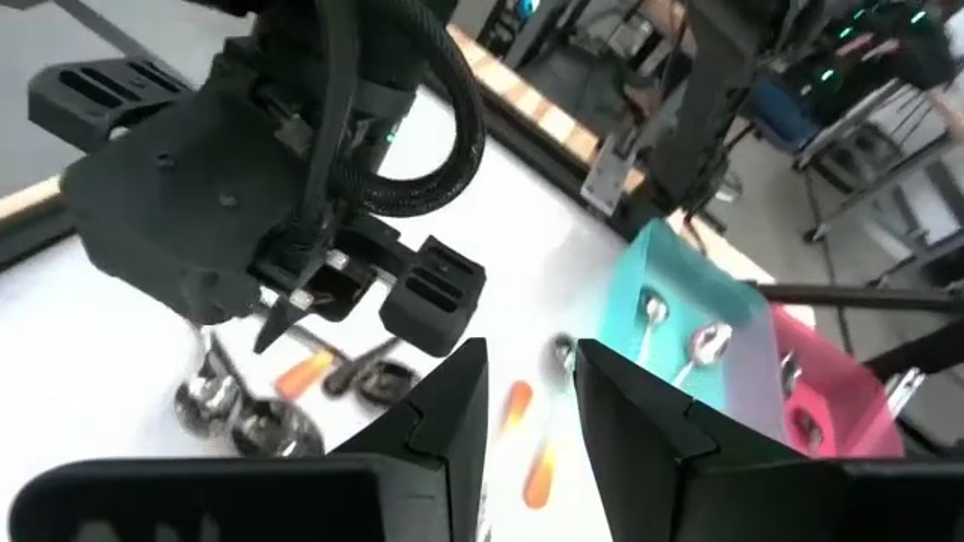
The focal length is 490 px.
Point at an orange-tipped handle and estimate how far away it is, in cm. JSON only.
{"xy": [295, 381], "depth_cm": 32.5}
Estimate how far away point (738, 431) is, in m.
0.07
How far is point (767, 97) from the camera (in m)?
1.78
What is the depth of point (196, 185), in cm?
12.9
